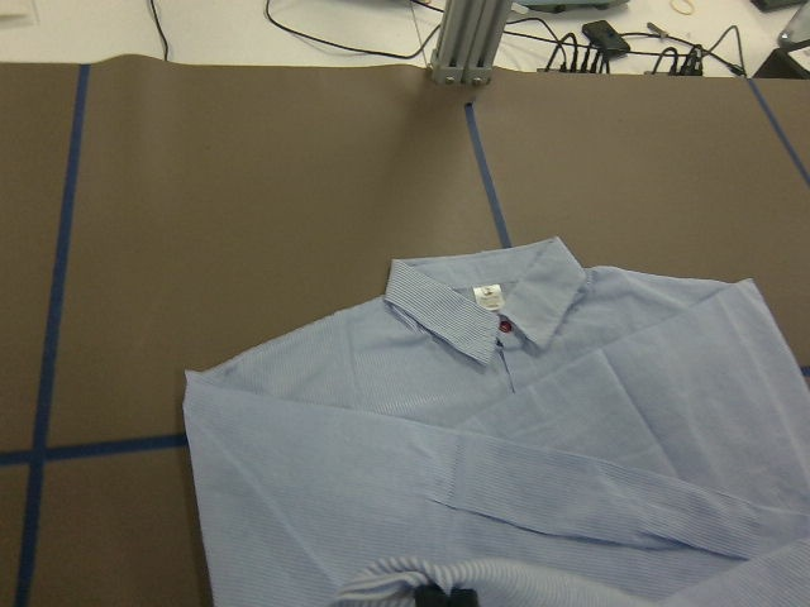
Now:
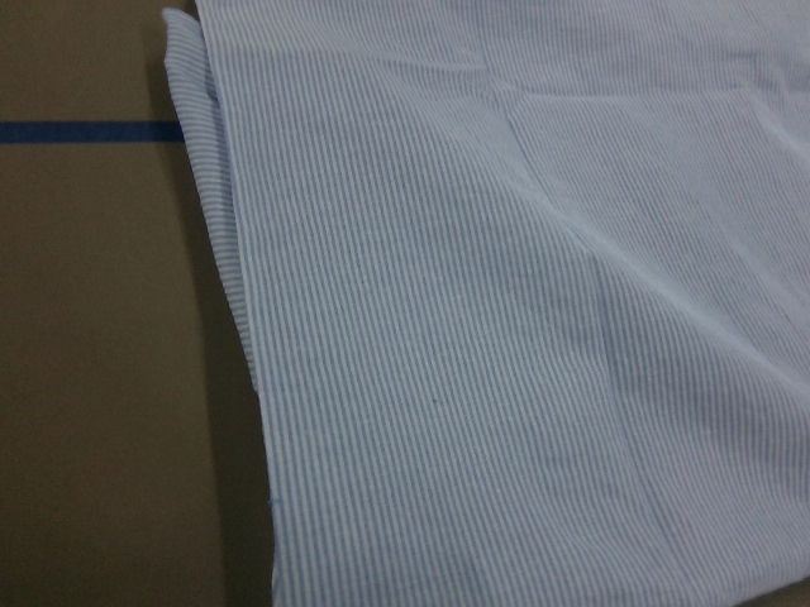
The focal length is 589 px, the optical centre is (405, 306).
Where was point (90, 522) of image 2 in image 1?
out of view
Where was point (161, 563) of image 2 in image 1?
out of view
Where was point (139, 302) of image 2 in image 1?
[157, 544]
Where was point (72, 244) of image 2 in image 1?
[127, 512]
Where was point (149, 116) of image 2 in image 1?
[174, 431]
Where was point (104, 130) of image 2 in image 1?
[147, 444]
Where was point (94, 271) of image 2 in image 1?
[136, 527]
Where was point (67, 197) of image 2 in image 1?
[127, 485]
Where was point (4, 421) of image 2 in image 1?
out of view
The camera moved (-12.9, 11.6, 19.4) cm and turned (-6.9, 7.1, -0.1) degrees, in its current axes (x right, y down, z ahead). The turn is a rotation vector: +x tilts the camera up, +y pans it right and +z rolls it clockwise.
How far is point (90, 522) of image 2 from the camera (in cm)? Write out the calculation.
In image 1: out of view, so can't triangulate
Depth by eye ≈ 17.3 cm
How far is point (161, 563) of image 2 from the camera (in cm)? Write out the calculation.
In image 1: out of view, so can't triangulate
Depth by eye ≈ 17.4 cm
